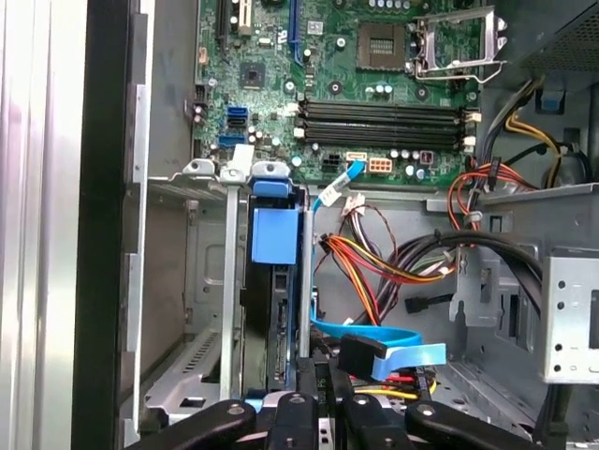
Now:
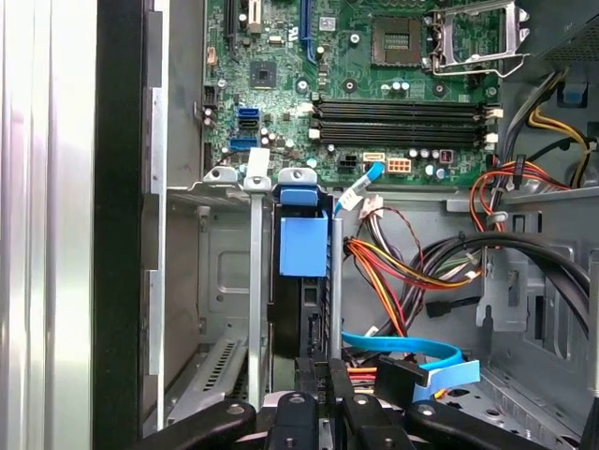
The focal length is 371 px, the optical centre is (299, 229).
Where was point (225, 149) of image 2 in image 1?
[213, 146]
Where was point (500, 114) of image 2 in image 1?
[478, 118]
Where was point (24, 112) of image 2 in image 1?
[22, 108]
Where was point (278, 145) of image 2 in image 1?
[265, 143]
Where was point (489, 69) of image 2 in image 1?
[469, 75]
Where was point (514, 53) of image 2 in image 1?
[492, 61]
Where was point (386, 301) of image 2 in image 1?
[362, 293]
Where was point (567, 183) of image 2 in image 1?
[541, 186]
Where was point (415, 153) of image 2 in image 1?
[396, 153]
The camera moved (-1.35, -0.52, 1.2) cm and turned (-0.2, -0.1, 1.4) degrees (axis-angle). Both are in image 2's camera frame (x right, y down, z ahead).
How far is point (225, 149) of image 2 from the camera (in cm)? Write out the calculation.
In image 1: (213, 146)
Lens distortion: small
Corrected for the turn = (213, 146) rotated by (0.2, 0.1, -1.4) degrees = (212, 147)
Shift in x = 212 - 225 = -13 px
Pixels from centre = 212 - 299 = -87 px
Depth = (focal length · move right - pixels from centre · move ahead) / shift = (371 · (-1.35) - (-87) · 1.2) / (-13) = (-500.85 - (-104.4)) / (-13) = -396.45 / (-13) = 30.5 cm
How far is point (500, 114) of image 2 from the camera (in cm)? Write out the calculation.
In image 1: (478, 118)
Lens distortion: small
Corrected for the turn = (478, 118) rotated by (0.2, 0.1, -1.4) degrees = (476, 112)
Shift in x = 476 - 500 = -24 px
Pixels from centre = 476 - 299 = 177 px
Depth = (focal length · move right - pixels from centre · move ahead) / shift = (371 · (-1.35) - 177 · 1.2) / (-24) = (-500.85 - 212.4) / (-24) = -713.25 / (-24) = 29.7 cm
